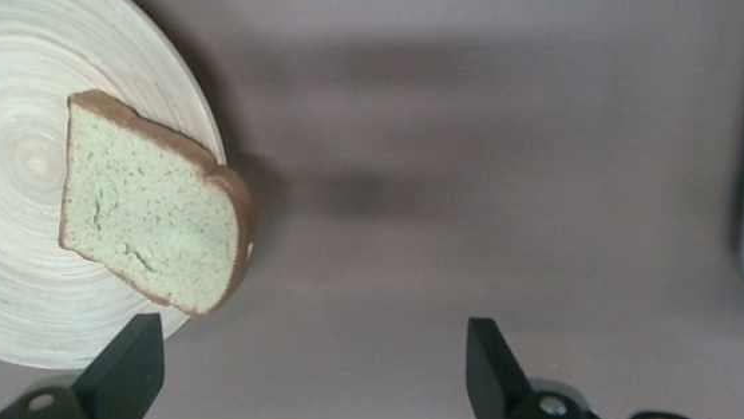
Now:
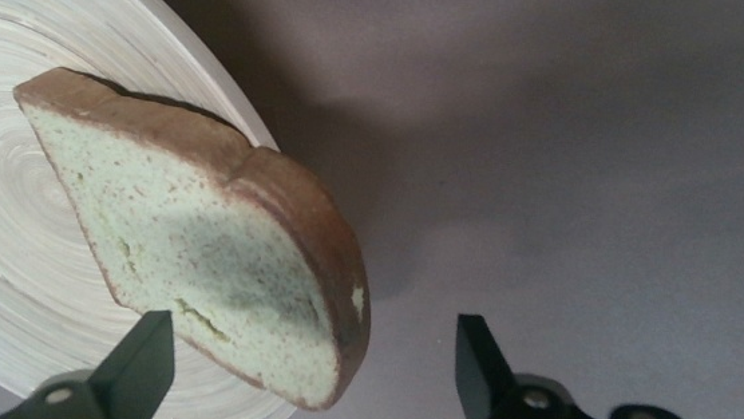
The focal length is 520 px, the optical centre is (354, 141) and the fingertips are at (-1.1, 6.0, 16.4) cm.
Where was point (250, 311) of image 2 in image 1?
[183, 250]
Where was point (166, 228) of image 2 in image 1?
[149, 195]
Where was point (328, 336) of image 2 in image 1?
[231, 264]
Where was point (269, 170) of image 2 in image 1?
[229, 175]
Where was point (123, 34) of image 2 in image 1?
[160, 87]
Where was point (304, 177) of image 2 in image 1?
[243, 182]
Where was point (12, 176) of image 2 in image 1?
[8, 143]
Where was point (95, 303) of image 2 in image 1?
[24, 249]
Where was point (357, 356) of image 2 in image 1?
[241, 281]
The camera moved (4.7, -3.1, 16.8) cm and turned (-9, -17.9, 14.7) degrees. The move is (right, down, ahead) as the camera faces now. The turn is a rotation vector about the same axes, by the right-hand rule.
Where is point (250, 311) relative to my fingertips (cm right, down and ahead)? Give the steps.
In image 1: (183, 250)
Lens distortion: small
With the camera's turn undone = (183, 250) rotated by (9, 17.9, -14.7) degrees = (372, 181)
Parallax in y = 181 - 311 = -130 px
Pixels from centre = 181 - 141 = 40 px
Depth = (focal length × move down - pixels from centre × move ahead) / parallax = (520 × (-3.1) - 40 × 16.8) / (-130) = (-1612 - 672) / (-130) = -2284 / (-130) = 17.6 cm
Right of the camera = (x - centre x) × depth / focal length = (250 - 354) × 17.6 / 520 = -3.5 cm
Down from the camera = (y - centre y) × depth / focal length = (311 - 141) × 17.6 / 520 = 5.8 cm
From the fingertips = (right, down, depth) - fingertips = (-3.5, 5.8, 17.6) - (-1.1, 6.0, 16.4) = (-2.4, -0.2, 1.2) cm
Between the fingers? maybe
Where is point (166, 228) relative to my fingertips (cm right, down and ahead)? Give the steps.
In image 1: (149, 195)
Lens distortion: small
With the camera's turn undone = (149, 195) rotated by (9, 17.9, -14.7) degrees = (329, 139)
Parallax in x = 329 - 166 = 163 px
Pixels from centre = 329 - 354 = -25 px
Depth = (focal length × move right - pixels from centre × move ahead) / parallax = (520 × 4.7 - (-25) × 16.8) / 163 = (2444 - (-420)) / 163 = 2864 / 163 = 17.6 cm
Right of the camera = (x - centre x) × depth / focal length = (166 - 354) × 17.6 / 520 = -6.4 cm
Down from the camera = (y - centre y) × depth / focal length = (228 - 141) × 17.6 / 520 = 2.9 cm
From the fingertips = (right, down, depth) - fingertips = (-6.4, 2.9, 17.6) - (-1.1, 6.0, 16.4) = (-5.3, -3.1, 1.2) cm
Between the fingers? no
